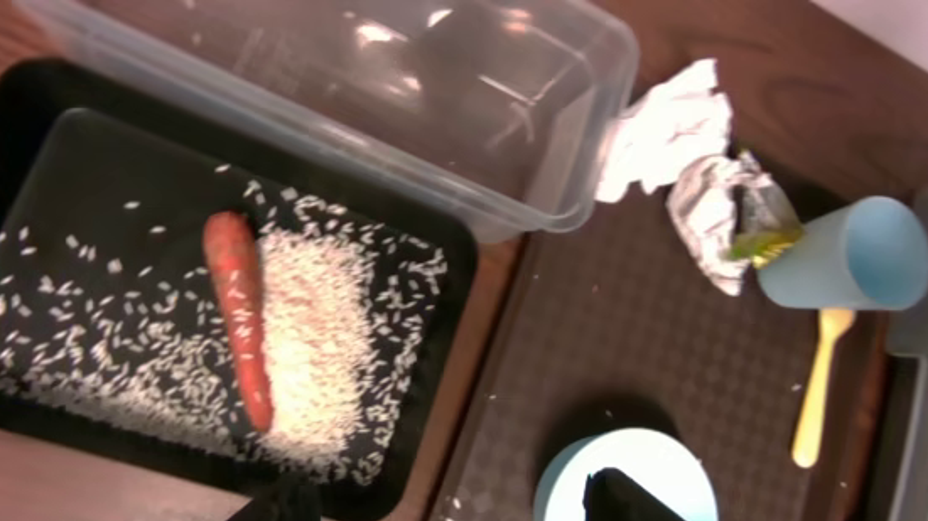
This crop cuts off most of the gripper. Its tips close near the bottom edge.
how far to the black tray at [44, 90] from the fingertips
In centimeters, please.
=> 33.4 cm
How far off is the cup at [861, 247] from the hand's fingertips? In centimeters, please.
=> 41.8 cm
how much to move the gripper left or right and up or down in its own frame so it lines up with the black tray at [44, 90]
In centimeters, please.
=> left 22.0 cm and up 4.7 cm
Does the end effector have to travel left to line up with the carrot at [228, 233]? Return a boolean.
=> true
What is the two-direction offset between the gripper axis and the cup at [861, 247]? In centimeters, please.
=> right 29.2 cm and down 6.0 cm
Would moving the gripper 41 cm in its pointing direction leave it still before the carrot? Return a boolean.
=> false
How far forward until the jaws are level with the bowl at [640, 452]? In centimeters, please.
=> 21.6 cm
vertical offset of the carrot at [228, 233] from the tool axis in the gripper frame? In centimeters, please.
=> down 2.8 cm
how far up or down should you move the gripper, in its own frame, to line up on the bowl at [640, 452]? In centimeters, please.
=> down 17.9 cm
